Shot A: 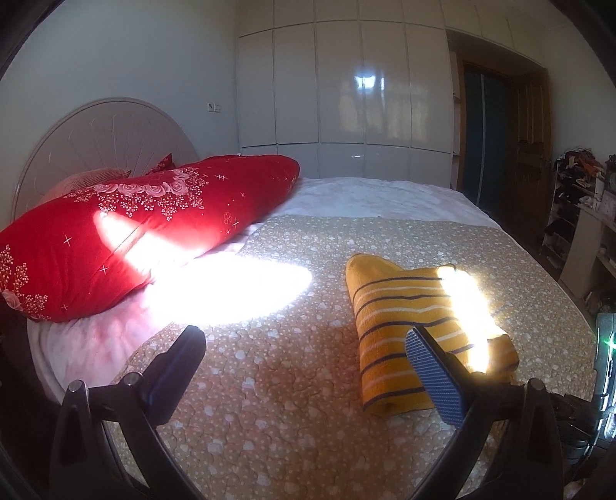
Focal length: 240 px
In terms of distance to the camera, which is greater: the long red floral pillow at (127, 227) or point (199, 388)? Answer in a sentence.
Between the long red floral pillow at (127, 227) and point (199, 388), the greater distance from the camera belongs to the long red floral pillow at (127, 227).
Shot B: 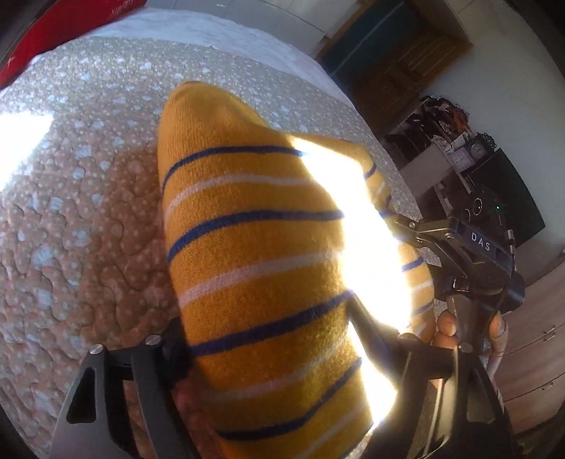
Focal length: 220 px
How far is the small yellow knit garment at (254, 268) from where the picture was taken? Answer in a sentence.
The camera is separated from the small yellow knit garment at (254, 268) by 3.2 in.
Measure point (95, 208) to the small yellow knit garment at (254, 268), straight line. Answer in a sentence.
A straight line from point (95, 208) to the small yellow knit garment at (254, 268) would be 4.9 in long.
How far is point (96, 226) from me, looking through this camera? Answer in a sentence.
The z-distance from the camera to point (96, 226) is 4.1 in.
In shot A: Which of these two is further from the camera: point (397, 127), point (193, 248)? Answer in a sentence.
Of point (397, 127) and point (193, 248), the one with the larger depth is point (397, 127).
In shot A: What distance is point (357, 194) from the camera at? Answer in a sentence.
Point (357, 194) lies at roughly 43.1 in from the camera.
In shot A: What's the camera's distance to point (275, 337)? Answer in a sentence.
From the lens, point (275, 337) is about 13.0 in away.
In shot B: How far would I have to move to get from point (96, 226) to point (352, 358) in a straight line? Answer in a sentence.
The real-world distance between point (96, 226) and point (352, 358) is approximately 6.7 in.
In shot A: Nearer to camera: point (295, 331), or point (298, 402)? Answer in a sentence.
Depth-wise, of point (295, 331) and point (298, 402), the nearer is point (298, 402).
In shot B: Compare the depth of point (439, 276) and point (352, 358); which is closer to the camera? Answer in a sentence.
Of point (439, 276) and point (352, 358), the shallower in depth is point (352, 358).
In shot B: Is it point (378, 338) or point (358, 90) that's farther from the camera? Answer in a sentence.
Depth comparison of point (378, 338) and point (358, 90): the farther is point (358, 90).
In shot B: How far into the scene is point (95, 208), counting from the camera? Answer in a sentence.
From where the picture was taken, point (95, 208) is about 4.3 in away.
